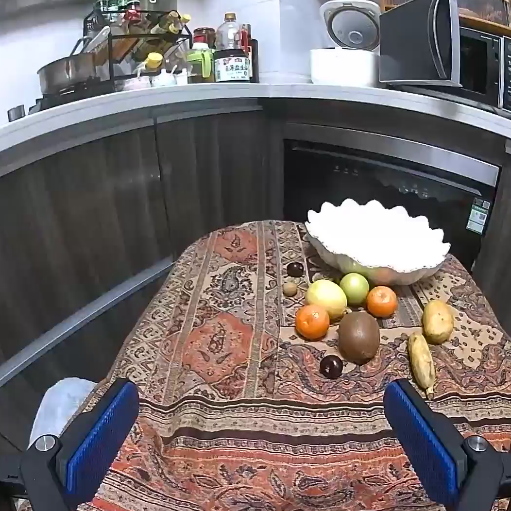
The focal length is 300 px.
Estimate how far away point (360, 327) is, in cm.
35.5
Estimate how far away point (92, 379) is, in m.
0.607
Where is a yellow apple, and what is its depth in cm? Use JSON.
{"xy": [327, 298], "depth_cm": 41.0}
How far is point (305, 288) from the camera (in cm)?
49.8
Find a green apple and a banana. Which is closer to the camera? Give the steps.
Green apple: pixel (355, 287), depth ≈ 43.9 cm
Banana: pixel (421, 360), depth ≈ 32.9 cm
Comparison: 32.9 < 43.9
Answer: banana
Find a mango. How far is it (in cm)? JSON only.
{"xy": [437, 321], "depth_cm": 37.4}
